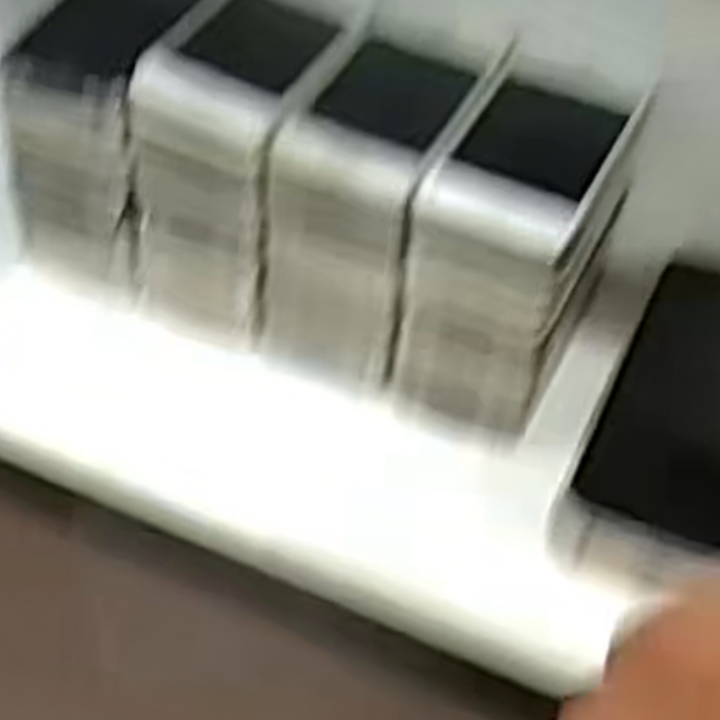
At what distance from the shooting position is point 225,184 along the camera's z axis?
51.0cm

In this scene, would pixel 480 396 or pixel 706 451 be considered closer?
pixel 480 396

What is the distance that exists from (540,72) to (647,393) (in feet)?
1.240

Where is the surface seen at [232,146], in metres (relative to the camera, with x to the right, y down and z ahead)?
(-0.048, -0.080, 0.496)

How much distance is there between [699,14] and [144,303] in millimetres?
256

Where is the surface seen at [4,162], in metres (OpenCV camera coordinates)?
(-0.149, -0.083, 0.547)

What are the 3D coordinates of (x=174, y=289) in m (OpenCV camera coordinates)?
(-0.079, -0.030, 0.558)

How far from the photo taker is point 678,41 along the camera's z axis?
21.98 inches

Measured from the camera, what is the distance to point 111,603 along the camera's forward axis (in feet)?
2.051

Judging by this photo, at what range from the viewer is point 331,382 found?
21.77 inches

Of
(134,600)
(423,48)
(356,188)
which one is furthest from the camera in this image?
(134,600)

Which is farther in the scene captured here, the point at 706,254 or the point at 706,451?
the point at 706,451

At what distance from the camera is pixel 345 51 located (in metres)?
0.546

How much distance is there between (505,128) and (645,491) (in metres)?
0.399

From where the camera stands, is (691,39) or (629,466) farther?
(629,466)

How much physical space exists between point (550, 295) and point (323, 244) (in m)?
0.088

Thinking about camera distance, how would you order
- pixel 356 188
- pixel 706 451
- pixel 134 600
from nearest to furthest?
pixel 356 188 → pixel 134 600 → pixel 706 451

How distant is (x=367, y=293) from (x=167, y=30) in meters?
0.129

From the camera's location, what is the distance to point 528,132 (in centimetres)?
51.8

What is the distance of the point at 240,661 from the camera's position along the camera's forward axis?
2.019 feet

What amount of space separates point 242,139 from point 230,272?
2.53 inches

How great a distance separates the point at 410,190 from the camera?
48.1 cm

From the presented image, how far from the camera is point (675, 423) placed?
0.852 m
